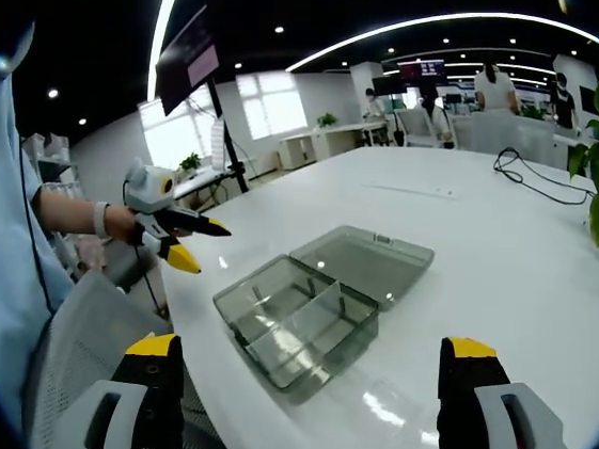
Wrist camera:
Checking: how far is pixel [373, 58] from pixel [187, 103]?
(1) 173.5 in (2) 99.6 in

(1) 173.5 in

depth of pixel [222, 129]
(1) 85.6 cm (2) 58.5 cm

(1) 85.6 cm

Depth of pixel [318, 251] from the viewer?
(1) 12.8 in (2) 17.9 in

(1) 12.8 in

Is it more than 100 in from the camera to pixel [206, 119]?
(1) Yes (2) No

(1) Yes

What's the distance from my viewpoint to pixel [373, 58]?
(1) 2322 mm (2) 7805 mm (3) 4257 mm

(3) 4257 mm

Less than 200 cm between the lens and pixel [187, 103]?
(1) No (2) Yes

(1) No

